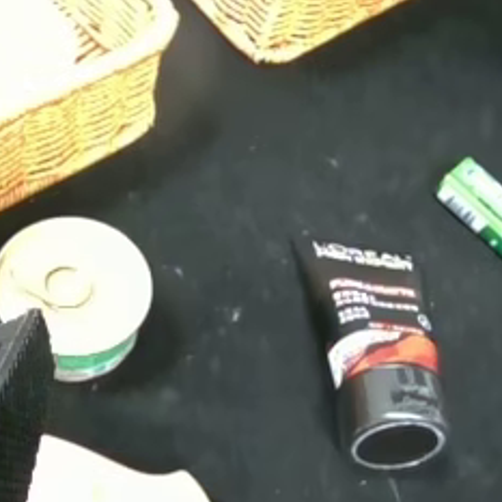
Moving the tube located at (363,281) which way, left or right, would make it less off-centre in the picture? Left
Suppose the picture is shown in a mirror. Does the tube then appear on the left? Yes
